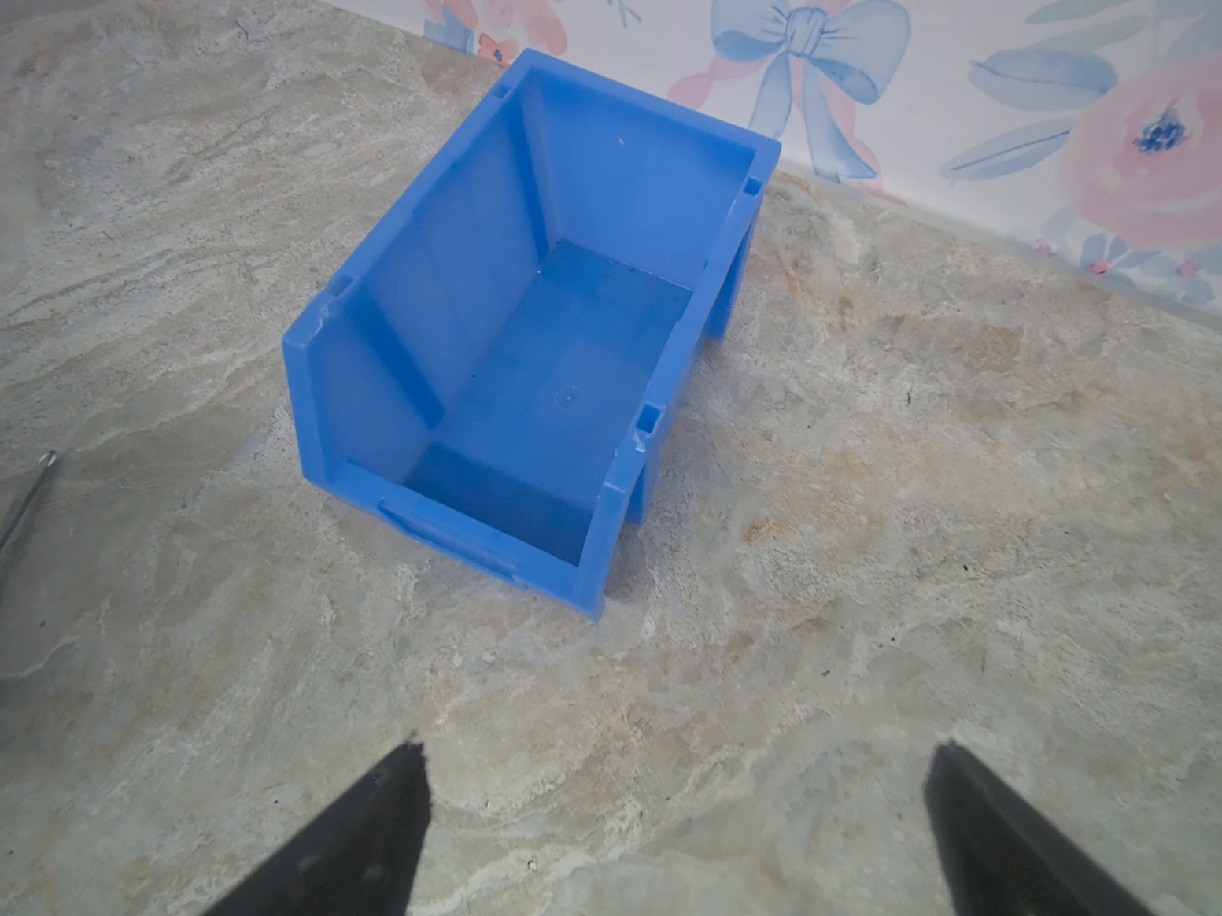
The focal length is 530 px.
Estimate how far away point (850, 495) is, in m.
0.33
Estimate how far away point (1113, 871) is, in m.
0.27
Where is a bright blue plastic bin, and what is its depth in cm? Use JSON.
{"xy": [492, 352], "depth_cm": 34.5}
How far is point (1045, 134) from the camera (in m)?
0.39
